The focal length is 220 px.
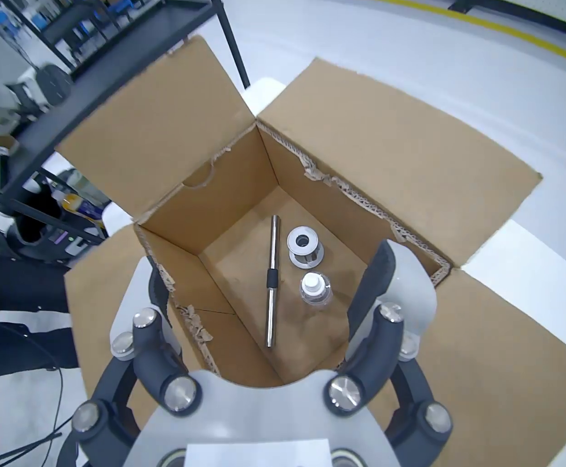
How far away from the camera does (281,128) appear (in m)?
0.287

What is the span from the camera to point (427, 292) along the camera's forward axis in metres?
0.081

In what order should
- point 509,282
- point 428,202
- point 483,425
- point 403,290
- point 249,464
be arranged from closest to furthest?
point 249,464, point 403,290, point 483,425, point 428,202, point 509,282

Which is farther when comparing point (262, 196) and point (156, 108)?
point (262, 196)

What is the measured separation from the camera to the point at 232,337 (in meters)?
0.293

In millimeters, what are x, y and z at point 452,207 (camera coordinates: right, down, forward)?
(157, -23, 203)

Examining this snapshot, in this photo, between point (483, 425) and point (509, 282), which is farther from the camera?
point (509, 282)

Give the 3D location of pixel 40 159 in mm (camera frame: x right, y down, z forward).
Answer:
(-570, -173, 457)

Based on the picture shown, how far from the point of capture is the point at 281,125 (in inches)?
11.36

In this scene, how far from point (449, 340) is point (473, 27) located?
2.210 metres

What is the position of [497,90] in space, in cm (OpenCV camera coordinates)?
(114.8, -76.2, 109.1)

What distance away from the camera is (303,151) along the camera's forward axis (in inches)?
10.74

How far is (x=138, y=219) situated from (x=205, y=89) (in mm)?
200

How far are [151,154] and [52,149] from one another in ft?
1.414

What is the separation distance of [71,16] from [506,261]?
5.909 ft

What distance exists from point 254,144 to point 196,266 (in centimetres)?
22.7

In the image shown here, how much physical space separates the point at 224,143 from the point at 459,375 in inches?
13.85

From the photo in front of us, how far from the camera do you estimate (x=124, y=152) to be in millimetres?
259

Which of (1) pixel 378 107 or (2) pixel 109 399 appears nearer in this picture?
(2) pixel 109 399

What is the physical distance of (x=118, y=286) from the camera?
0.252 meters

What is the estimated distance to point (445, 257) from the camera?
0.195 meters

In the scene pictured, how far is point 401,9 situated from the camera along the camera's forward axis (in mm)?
1581

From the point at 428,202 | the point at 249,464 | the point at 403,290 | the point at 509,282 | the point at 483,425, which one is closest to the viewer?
the point at 249,464
